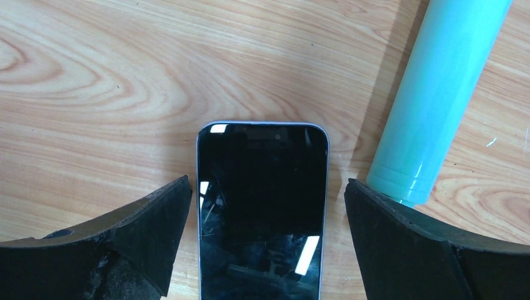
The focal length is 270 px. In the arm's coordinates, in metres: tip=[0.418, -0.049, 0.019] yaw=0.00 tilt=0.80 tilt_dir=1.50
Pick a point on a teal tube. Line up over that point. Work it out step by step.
Teal tube: at (462, 22)
Where the gripper would land: (267, 183)
Offset right in the image ≈ 0.087 m
Offset up in the image ≈ 0.080 m
Image right, in the arm's axes = (cos(yaw), sin(yaw)) = (cos(0.00), sin(0.00)) = (1.000, 0.000)
Image up, in the arm's axes = (-sin(yaw), cos(yaw)) = (0.000, 1.000)
Move = offset right × image right + offset up × image up = 0.087 × (1.000, 0.000) + 0.080 × (0.000, 1.000) = (0.087, 0.080) m
Target = tip + move = (0.418, -0.049) + (0.087, 0.080) = (0.505, 0.031) m
Length of the move = √(0.087² + 0.080²) = 0.118 m
Lined up before the move (within 0.02 m)? 0.118 ≥ 0.02, so no
